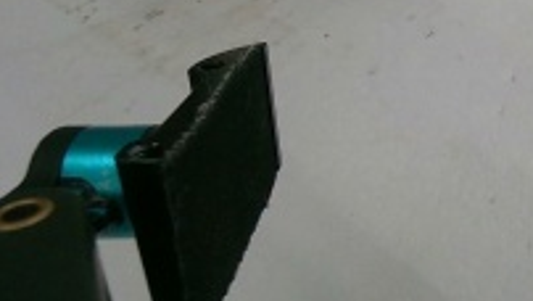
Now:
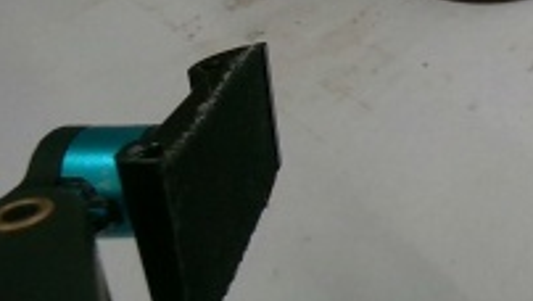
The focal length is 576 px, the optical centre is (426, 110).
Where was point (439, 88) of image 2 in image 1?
[340, 57]
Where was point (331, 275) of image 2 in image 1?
hidden
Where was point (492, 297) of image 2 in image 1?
[389, 244]
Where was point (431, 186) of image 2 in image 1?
[331, 147]
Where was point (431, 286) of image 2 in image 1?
[331, 239]
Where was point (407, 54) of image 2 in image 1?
[309, 26]
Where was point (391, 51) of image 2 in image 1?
[293, 24]
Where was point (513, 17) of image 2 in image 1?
out of view
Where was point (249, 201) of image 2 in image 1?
on the gripper
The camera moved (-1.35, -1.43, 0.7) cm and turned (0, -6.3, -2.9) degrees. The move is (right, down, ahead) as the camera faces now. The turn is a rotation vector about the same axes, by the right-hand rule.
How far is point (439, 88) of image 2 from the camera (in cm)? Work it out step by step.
In image 1: (340, 57)
Lens distortion: small
With the camera's turn undone = (340, 57) rotated by (0, 6.3, 2.9) degrees = (407, 55)
Parallax in y = 55 - 88 = -33 px
Pixels from centre = 55 - 110 = -55 px
Depth = (focal length * move down - pixels from centre * move ahead) / parallax = (576 * (-1.43) - (-55) * 0.7) / (-33) = (-823.68 - (-38.5)) / (-33) = -785.18 / (-33) = 23.8 cm
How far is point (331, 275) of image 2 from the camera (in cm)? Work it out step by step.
In image 1: hidden, so can't triangulate
Depth by eye: about 17.8 cm
